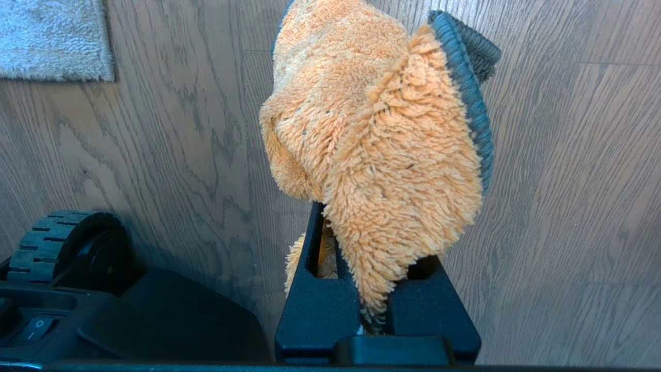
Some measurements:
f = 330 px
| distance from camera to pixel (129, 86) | 39.9cm. |
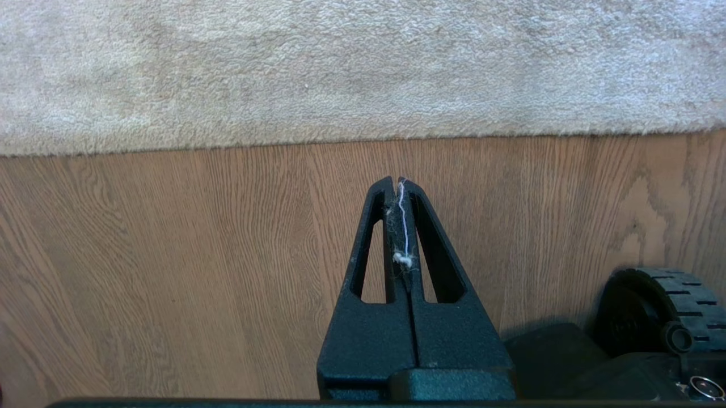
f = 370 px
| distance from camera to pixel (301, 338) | 57.1cm. |
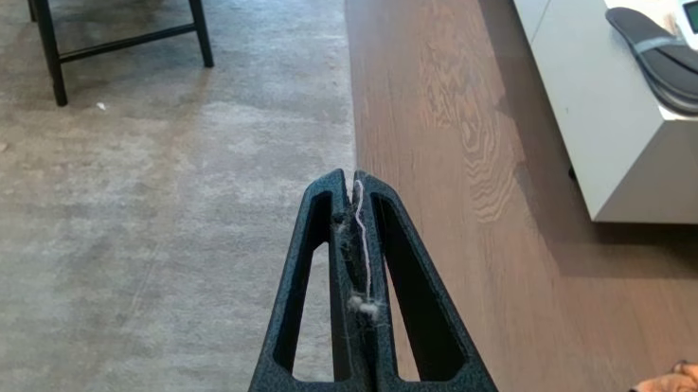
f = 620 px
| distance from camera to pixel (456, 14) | 195.5cm. |
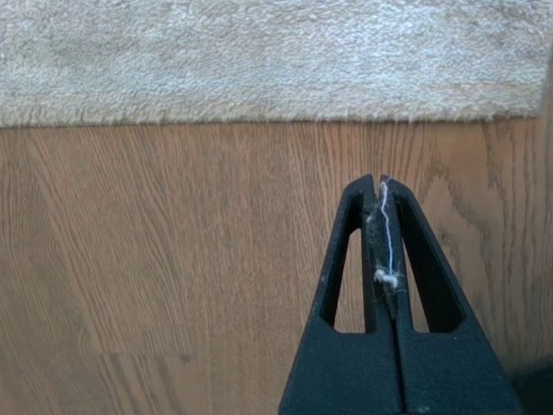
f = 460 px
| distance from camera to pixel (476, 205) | 43.8cm. |
